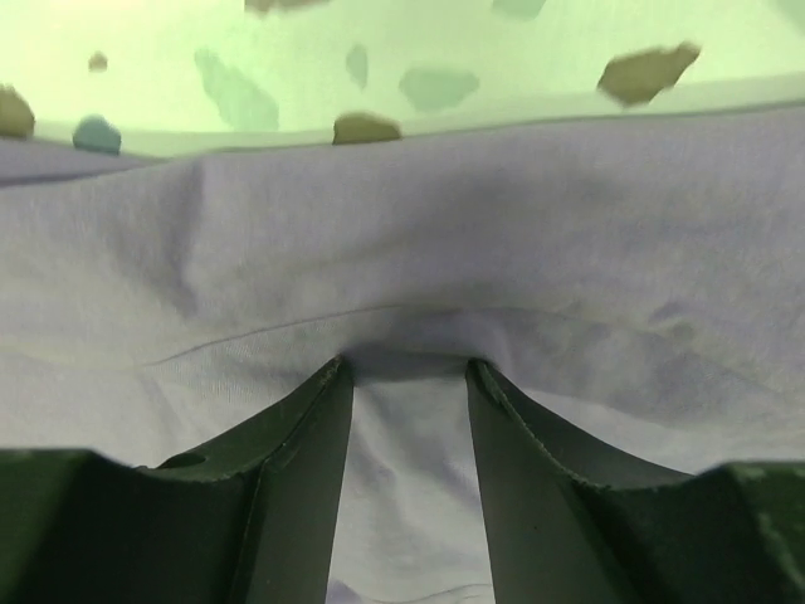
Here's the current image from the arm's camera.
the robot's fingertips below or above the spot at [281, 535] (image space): above
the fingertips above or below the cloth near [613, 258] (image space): below
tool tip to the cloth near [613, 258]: 65 millimeters
